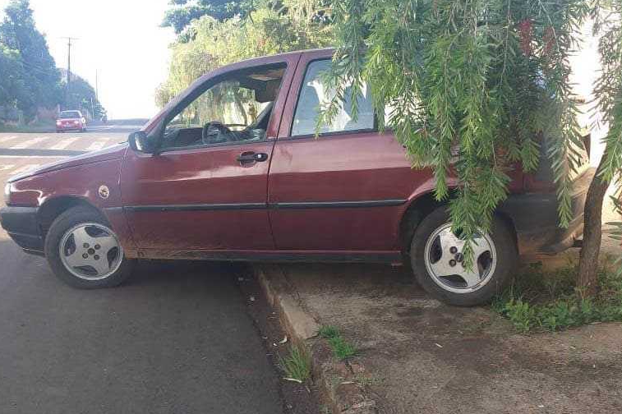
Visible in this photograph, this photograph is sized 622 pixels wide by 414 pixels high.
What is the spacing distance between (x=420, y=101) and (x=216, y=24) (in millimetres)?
17389

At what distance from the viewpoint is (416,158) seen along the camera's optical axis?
3.23m

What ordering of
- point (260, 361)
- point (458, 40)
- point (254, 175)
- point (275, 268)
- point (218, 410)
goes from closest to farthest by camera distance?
point (458, 40)
point (218, 410)
point (260, 361)
point (254, 175)
point (275, 268)

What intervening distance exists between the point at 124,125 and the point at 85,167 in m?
58.6

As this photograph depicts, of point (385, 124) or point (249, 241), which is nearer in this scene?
point (385, 124)

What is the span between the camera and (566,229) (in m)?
4.29

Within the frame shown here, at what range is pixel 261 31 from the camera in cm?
1234

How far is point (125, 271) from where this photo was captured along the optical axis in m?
5.40

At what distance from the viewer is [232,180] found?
4.70 metres

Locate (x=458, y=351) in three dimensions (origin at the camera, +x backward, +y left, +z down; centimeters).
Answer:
(-358, -85, 84)

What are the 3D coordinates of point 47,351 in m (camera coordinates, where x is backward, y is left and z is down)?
(-4.02, 1.71, 0.94)

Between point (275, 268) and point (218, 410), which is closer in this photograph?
point (218, 410)

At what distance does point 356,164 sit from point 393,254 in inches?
28.5

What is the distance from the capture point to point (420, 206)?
4483 mm

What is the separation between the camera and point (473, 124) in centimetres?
274

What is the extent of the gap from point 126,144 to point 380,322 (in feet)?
8.47

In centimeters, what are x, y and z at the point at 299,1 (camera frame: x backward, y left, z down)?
(-538, 10, -179)

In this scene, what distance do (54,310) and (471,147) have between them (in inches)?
141

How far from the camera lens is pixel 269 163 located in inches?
181

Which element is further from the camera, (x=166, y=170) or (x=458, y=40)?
(x=166, y=170)

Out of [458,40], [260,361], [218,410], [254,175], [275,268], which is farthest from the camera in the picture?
[275,268]

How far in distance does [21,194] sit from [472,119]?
422 cm

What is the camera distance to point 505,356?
346 cm
